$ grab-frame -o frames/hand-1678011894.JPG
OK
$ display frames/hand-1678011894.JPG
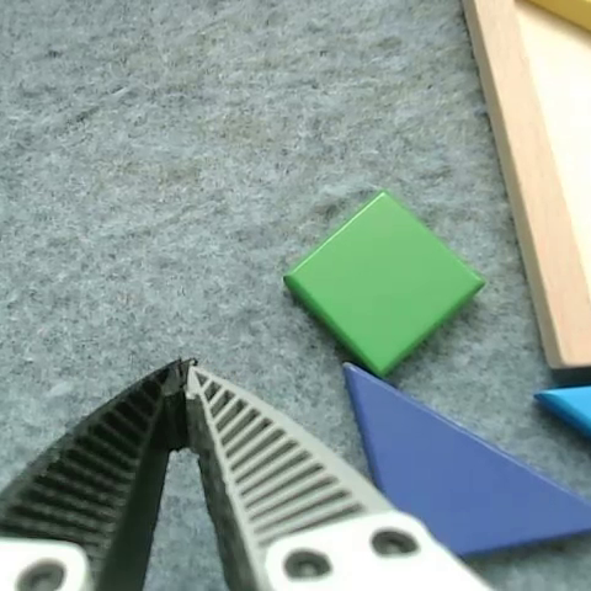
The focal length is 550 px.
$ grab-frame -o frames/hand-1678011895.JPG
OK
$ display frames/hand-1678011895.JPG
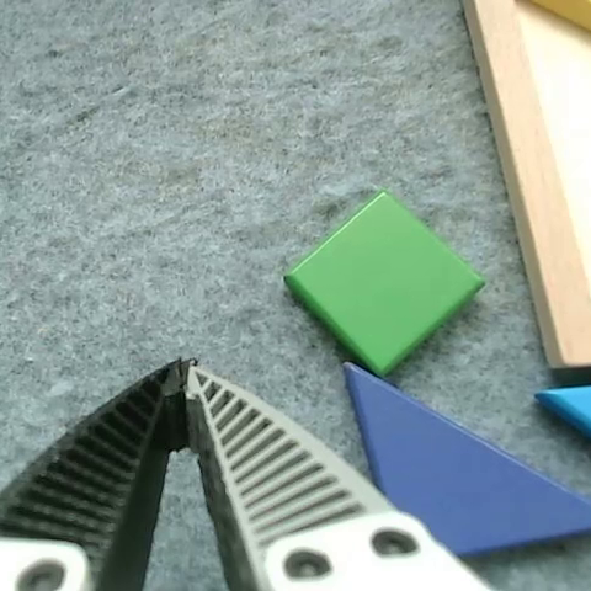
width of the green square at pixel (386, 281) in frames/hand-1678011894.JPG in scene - 35 mm
